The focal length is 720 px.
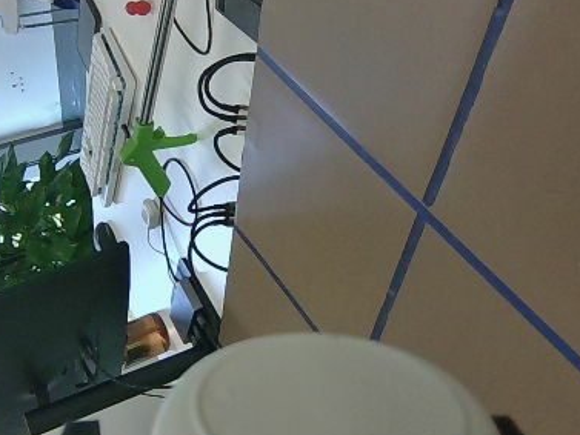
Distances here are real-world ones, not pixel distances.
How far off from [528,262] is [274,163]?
0.996ft

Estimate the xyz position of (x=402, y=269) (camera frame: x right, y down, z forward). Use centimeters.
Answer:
(9.1, 4.2, 59.7)

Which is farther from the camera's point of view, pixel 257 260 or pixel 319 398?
pixel 257 260

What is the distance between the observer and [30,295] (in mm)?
967

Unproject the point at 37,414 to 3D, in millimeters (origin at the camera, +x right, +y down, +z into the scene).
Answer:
(-395, 309, 1108)

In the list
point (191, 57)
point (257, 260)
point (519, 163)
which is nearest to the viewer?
point (519, 163)

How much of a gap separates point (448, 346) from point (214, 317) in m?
0.62

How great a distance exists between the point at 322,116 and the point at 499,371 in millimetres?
248

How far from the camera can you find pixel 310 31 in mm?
594

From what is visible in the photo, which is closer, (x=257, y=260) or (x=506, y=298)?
(x=506, y=298)

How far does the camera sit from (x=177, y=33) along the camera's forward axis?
0.96m

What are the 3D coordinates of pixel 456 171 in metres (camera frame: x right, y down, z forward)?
(0.115, -0.032, 0.507)

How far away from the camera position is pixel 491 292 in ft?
1.70

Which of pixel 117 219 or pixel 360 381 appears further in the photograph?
pixel 117 219

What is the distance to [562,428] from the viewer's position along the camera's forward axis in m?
0.50

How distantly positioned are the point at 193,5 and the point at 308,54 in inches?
13.77

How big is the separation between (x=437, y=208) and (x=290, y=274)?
26.2cm

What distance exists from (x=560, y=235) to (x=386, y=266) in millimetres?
185

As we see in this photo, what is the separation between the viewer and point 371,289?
2.108 ft

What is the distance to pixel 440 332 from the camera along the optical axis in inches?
22.90

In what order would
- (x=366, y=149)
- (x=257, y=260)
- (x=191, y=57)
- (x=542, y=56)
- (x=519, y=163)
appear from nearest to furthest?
(x=542, y=56), (x=519, y=163), (x=366, y=149), (x=257, y=260), (x=191, y=57)

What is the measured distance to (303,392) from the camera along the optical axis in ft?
0.43

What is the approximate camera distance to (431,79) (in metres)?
0.50
